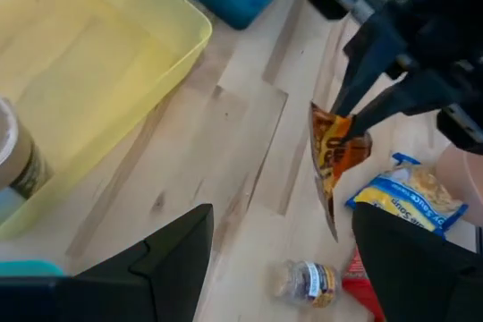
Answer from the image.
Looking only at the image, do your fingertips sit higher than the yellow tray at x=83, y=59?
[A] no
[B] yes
A
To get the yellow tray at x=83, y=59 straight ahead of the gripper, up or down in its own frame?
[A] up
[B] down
A
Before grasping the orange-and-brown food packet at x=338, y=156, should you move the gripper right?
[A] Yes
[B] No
A
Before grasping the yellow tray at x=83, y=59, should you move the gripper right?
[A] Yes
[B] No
B
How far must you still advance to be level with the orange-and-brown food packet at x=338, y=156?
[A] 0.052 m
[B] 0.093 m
B
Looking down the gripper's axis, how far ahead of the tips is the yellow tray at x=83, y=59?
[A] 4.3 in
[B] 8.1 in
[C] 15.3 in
B
